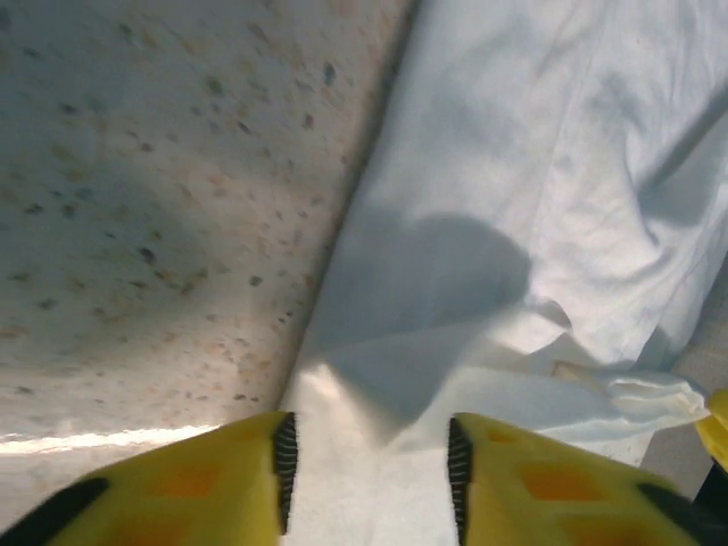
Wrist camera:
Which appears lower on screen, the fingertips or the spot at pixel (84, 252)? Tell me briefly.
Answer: In the image, the fingertips appear lower than the spot at pixel (84, 252).
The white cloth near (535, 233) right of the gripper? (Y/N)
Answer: Y
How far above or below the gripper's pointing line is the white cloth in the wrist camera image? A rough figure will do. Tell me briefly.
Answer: That's 13 mm up, gripper frame.
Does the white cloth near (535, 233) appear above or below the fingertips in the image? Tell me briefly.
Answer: The white cloth near (535, 233) appears above the fingertips in the image.
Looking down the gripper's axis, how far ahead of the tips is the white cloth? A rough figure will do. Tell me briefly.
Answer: The white cloth is 82 mm ahead.
